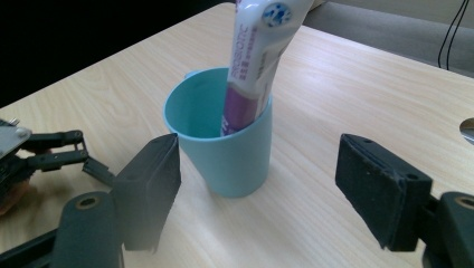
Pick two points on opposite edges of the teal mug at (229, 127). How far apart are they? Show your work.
Actual size ~ 12.2 cm
Edge pixels: (191, 73), (266, 179)
Apparent size = sqrt((266 - 191)**2 + (179 - 73)**2) = 130 px
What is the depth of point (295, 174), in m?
0.249
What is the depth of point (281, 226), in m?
0.217
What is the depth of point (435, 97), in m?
0.288
